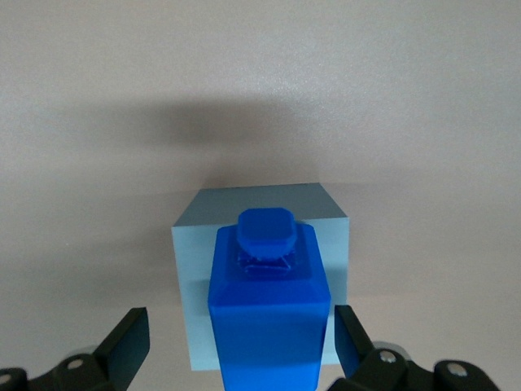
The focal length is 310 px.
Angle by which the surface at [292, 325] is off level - 16 degrees
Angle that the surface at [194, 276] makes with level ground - 3 degrees
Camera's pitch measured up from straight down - 14 degrees
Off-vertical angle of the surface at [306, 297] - 66 degrees
